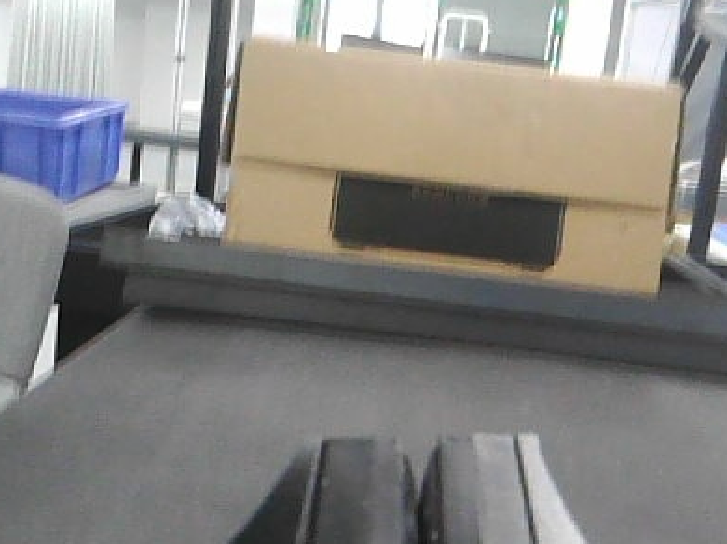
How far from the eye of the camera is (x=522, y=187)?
891 millimetres

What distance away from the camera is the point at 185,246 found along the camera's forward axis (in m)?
0.92

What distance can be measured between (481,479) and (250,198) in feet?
2.68

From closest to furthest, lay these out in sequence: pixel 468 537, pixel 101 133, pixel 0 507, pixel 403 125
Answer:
pixel 468 537, pixel 0 507, pixel 403 125, pixel 101 133

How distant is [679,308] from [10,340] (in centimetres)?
78.0

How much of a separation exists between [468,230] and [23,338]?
0.58m

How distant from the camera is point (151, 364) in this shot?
793 mm

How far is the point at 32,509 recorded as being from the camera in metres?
0.52

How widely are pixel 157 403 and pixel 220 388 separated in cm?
6.3

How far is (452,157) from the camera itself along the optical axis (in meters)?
0.89

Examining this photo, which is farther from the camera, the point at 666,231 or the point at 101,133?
the point at 101,133

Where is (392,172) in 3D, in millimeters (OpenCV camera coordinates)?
(28, -97, 893)

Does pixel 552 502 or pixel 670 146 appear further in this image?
pixel 670 146

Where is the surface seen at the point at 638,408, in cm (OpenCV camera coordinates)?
(23.6, 11.8, 79.0)

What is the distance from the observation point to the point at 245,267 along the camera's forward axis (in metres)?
0.91

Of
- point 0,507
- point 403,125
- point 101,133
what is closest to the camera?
point 0,507

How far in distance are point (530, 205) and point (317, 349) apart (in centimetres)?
24.9

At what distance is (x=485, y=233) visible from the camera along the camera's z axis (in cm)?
89.8

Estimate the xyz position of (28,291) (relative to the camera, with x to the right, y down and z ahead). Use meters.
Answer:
(-0.404, 0.023, 1.140)

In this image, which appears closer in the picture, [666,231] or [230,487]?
[230,487]

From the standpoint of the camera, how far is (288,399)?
0.73 m

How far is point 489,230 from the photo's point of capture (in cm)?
89.8

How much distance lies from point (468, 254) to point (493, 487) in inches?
31.78
